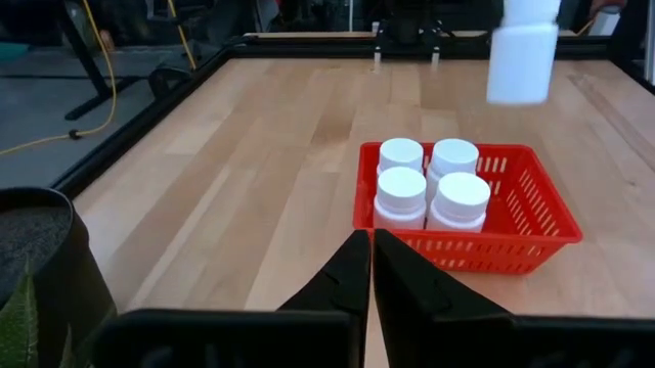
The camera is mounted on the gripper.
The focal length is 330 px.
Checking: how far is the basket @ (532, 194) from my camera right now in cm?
26.8

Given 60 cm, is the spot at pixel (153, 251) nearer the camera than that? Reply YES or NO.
YES

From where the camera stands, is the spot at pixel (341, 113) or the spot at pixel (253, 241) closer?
spot at pixel (253, 241)

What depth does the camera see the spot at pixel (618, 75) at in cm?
51.3

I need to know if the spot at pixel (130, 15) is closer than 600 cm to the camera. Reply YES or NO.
YES

